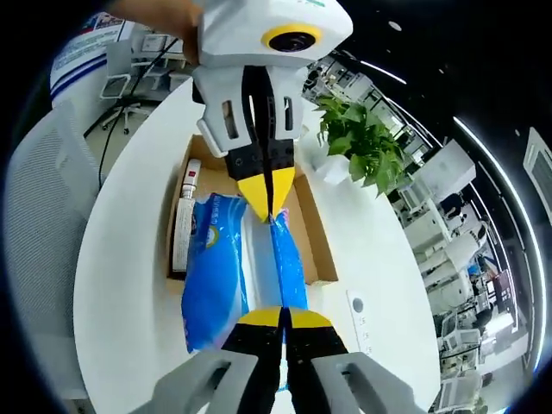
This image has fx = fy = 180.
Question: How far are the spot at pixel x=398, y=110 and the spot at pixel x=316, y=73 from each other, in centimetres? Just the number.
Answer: 311.3

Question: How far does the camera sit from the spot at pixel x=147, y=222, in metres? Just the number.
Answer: 0.257

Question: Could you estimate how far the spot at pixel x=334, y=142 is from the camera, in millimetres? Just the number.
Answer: 447

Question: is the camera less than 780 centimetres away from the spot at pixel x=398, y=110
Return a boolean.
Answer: True

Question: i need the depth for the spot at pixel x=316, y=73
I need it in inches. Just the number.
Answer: 176.6

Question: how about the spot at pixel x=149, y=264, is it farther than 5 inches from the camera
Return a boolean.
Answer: True

